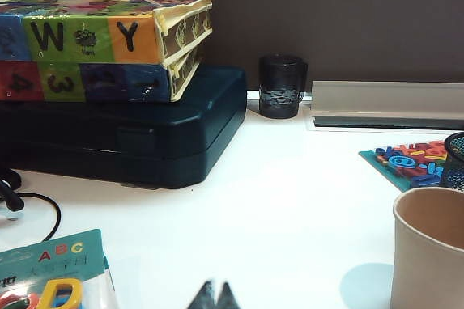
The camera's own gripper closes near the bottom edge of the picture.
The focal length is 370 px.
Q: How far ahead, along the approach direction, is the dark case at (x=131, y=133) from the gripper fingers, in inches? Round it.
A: Estimated 12 in.
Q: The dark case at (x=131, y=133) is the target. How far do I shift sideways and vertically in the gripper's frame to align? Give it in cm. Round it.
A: The gripper should go 13 cm left and 11 cm down.
